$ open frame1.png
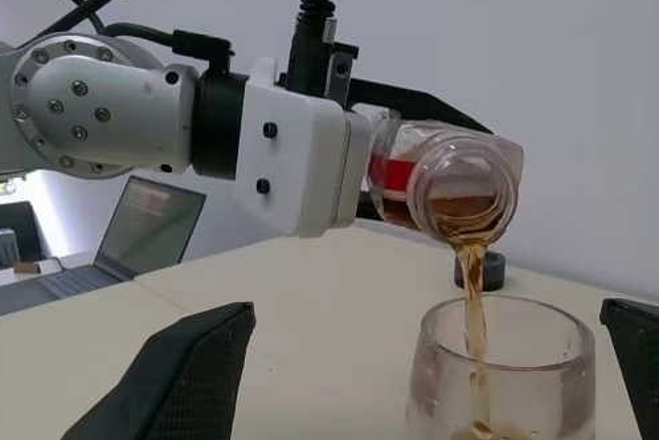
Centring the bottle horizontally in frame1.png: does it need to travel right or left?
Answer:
left
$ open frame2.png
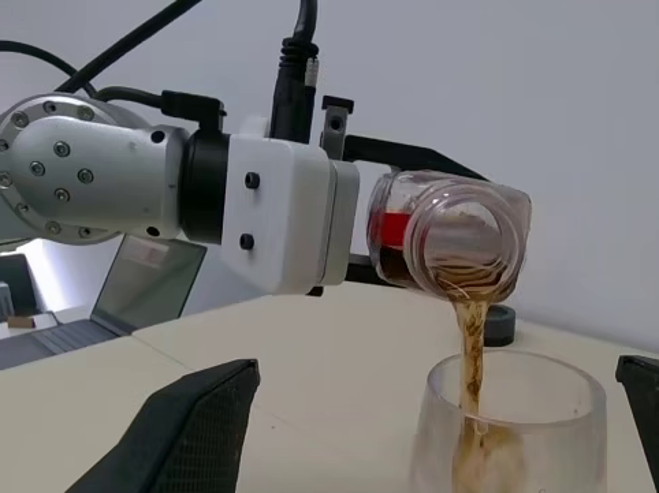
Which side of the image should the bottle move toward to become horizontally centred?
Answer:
left
